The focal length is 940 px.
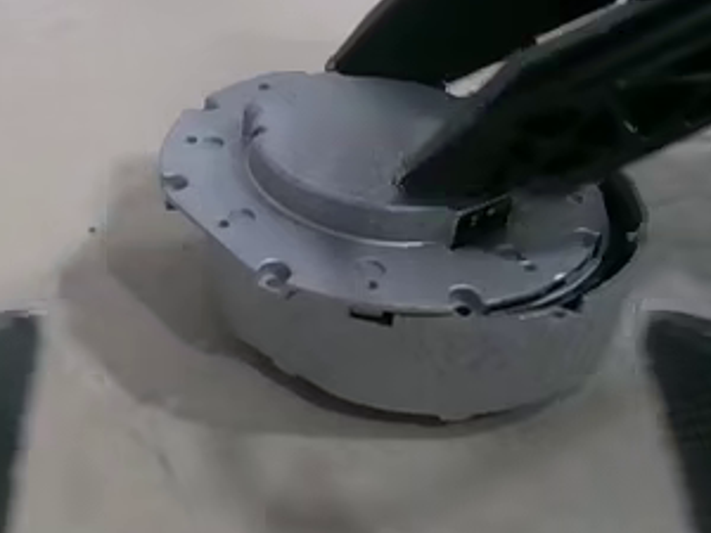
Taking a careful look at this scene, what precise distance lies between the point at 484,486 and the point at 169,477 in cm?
5.6

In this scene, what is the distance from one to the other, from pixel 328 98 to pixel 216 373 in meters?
0.064

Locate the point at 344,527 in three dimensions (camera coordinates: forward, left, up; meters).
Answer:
(0.159, 0.002, -0.044)

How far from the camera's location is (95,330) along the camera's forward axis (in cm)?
19.7

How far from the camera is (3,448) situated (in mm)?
91

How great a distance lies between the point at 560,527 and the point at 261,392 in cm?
6.1

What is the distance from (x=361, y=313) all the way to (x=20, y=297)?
8.7 centimetres

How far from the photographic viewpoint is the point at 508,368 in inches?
6.72

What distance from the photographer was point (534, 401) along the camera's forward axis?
188 millimetres

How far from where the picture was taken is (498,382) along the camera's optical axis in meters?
0.173

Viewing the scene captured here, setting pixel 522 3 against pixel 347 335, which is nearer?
pixel 347 335

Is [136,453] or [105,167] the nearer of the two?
[136,453]

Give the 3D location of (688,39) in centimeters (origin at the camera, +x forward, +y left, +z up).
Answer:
(15.9, -5.4, 3.7)

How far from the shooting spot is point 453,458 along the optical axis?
6.88 inches

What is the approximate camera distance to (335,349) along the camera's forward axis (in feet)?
0.558

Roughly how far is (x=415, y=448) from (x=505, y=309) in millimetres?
32

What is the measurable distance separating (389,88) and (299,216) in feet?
0.164

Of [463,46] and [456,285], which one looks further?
[463,46]

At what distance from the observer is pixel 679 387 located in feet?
0.329

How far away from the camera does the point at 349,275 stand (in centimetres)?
16.5

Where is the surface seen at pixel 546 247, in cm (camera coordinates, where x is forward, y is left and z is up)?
(17.3, -3.4, 0.3)
